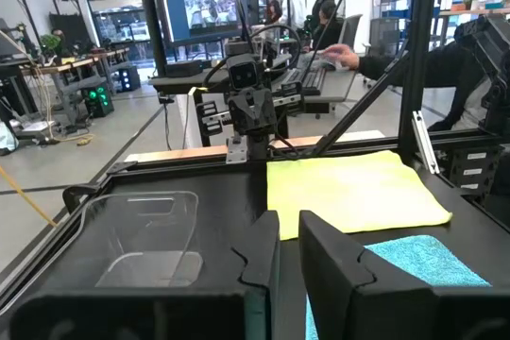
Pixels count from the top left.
Prompt: how much further forward from the gripper tips to the turquoise towel at column 416, row 253
Roughly is fine. Use a full sentence.
Response: For the fingertips to be even with the turquoise towel at column 416, row 253, the arm must advance 11 inches.

Prompt: Report the horizontal and vertical correction that brings the gripper in line with the turquoise towel at column 416, row 253. Roughly is fine. Use a full sentence.
Response: To line the gripper up with the turquoise towel at column 416, row 253, it should move 8 inches right and 8 inches down.

